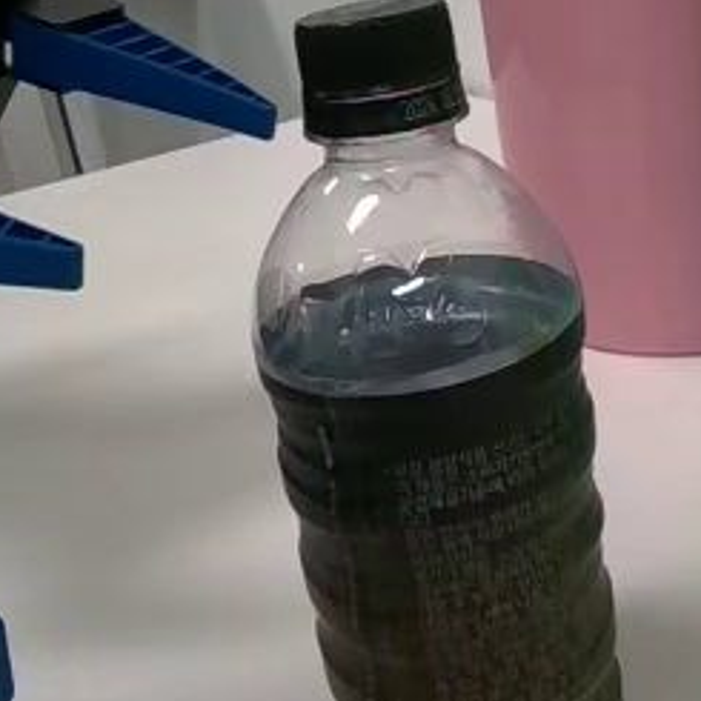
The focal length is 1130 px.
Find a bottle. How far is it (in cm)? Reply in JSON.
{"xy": [419, 350], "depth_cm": 20.7}
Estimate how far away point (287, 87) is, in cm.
145.3
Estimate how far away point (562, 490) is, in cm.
22.6
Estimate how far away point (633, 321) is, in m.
0.464
